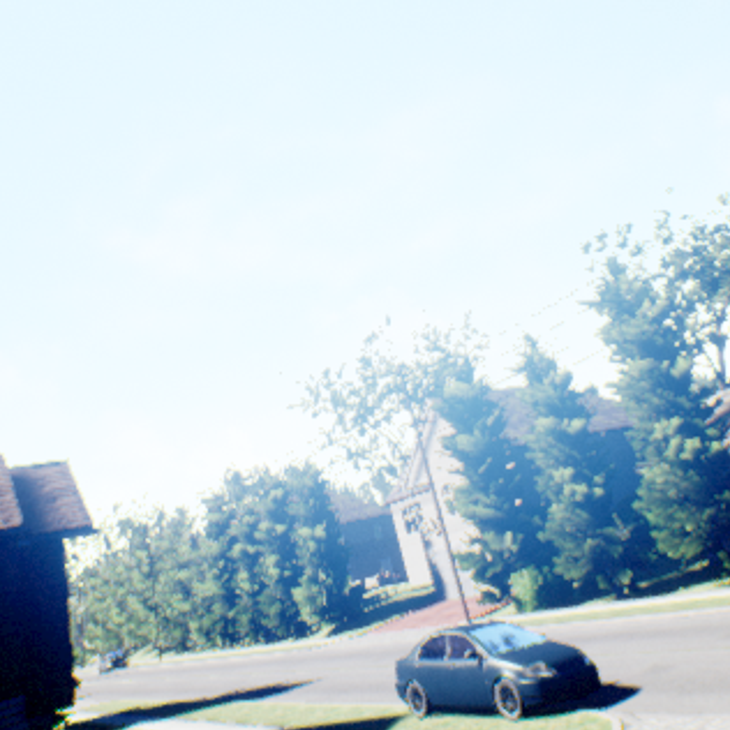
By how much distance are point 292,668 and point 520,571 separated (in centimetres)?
1130

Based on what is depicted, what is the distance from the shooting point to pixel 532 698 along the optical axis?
15.5m

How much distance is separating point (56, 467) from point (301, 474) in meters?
32.1

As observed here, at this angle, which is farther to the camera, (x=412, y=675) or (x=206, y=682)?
(x=206, y=682)

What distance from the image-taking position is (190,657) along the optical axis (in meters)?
64.8

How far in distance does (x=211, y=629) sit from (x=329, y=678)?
41.0 meters

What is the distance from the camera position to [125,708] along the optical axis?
3686 cm

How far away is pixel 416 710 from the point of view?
59.9 feet

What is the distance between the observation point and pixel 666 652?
62.3 ft

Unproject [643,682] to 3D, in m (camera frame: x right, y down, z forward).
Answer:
(5.51, 6.09, 16.59)

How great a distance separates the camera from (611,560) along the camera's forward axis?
31.7 m

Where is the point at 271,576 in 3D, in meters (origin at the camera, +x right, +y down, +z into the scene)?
(-6.67, 14.00, 54.96)

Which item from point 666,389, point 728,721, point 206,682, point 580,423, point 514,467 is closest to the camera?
point 728,721

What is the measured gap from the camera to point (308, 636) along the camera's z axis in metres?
52.9

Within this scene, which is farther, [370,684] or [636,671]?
[370,684]

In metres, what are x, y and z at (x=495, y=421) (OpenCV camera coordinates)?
(6.21, 2.34, 37.18)

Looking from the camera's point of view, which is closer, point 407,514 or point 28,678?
point 28,678

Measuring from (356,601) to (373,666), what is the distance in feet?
65.1

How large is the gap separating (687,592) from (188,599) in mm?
53953

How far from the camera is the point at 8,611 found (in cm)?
1759

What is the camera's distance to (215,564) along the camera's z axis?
64326 mm

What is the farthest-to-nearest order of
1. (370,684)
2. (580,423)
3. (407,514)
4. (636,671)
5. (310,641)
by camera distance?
(407,514) → (310,641) → (580,423) → (370,684) → (636,671)

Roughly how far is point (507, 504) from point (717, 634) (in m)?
16.3
